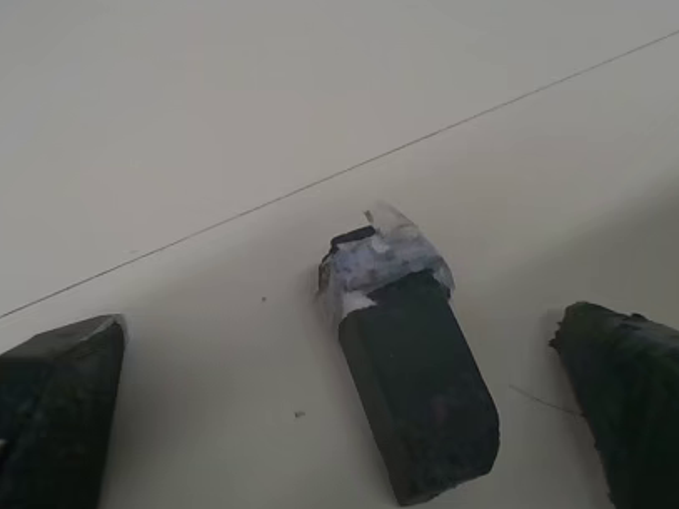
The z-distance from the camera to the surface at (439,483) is 8.8cm.
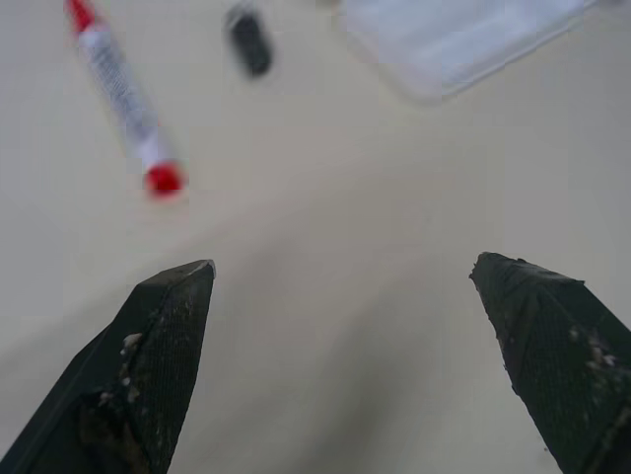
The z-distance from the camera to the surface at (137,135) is 18.0cm.
